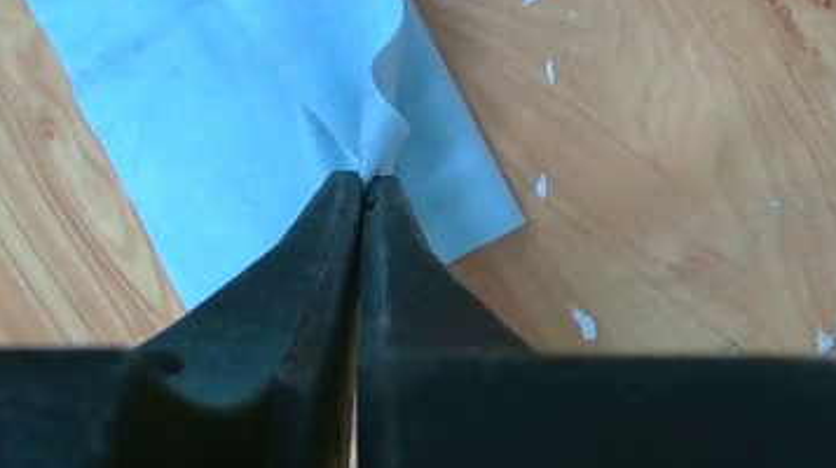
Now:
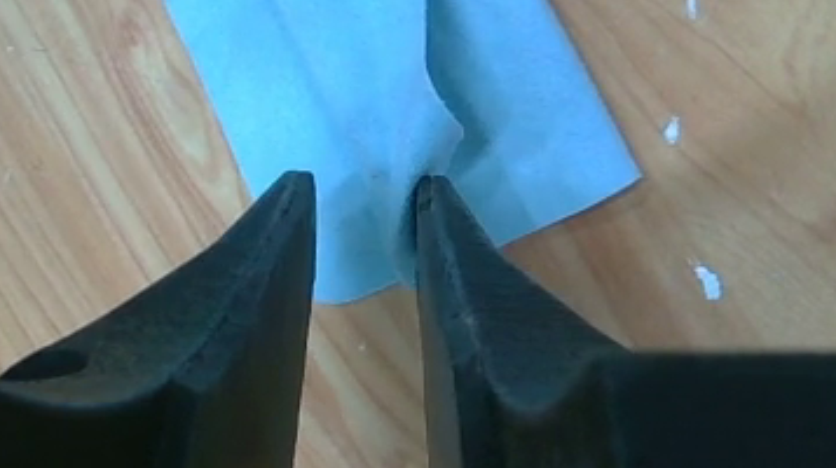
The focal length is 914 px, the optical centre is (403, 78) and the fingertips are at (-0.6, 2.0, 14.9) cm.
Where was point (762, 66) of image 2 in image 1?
[617, 123]
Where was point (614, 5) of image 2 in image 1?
[481, 76]
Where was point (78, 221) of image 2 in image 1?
[8, 304]
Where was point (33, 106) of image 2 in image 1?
out of view
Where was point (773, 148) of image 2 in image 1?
[633, 197]
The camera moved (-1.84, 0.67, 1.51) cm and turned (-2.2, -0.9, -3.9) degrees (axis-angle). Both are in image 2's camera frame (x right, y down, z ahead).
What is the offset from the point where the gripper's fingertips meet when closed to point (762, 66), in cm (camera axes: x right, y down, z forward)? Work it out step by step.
In image 1: (617, 123)
Lens distortion: small
Without the rotation = (617, 123) rotated by (2.2, 0.9, 3.9) degrees = (629, 103)
Parallax in x = 629 - 762 = -133 px
Pixels from centre = 629 - 403 = 226 px
Depth = (focal length * move right - pixels from centre * move ahead) / parallax = (914 * (-1.84) - 226 * 1.51) / (-133) = (-1681.76 - 341.26) / (-133) = -2023.02 / (-133) = 15.2 cm
Right of the camera = (x - centre x) * depth / focal length = (762 - 403) * 15.2 / 914 = 6.0 cm
Down from the camera = (y - centre y) * depth / focal length = (66 - 78) * 15.2 / 914 = -0.2 cm
From the fingertips = (right, down, depth) - fingertips = (6.0, -0.2, 15.2) - (-0.6, 2.0, 14.9) = (6.6, -2.2, 0.3) cm
Is that point where the fingertips would close? no
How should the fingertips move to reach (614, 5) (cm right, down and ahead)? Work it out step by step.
In image 1: (481, 76)
Lens distortion: small
Without the rotation = (481, 76) rotated by (2.2, 0.9, 3.9) degrees = (497, 47)
Parallax in x = 497 - 614 = -117 px
Pixels from centre = 497 - 403 = 94 px
Depth = (focal length * move right - pixels from centre * move ahead) / parallax = (914 * (-1.84) - 94 * 1.51) / (-117) = (-1681.76 - 141.94) / (-117) = -1823.7 / (-117) = 15.6 cm
Right of the camera = (x - centre x) * depth / focal length = (614 - 403) * 15.6 / 914 = 3.6 cm
Down from the camera = (y - centre y) * depth / focal length = (5 - 78) * 15.6 / 914 = -1.2 cm
From the fingertips = (right, down, depth) - fingertips = (3.6, -1.2, 15.6) - (-0.6, 2.0, 14.9) = (4.2, -3.2, 0.7) cm
Is that point where the fingertips would close? no
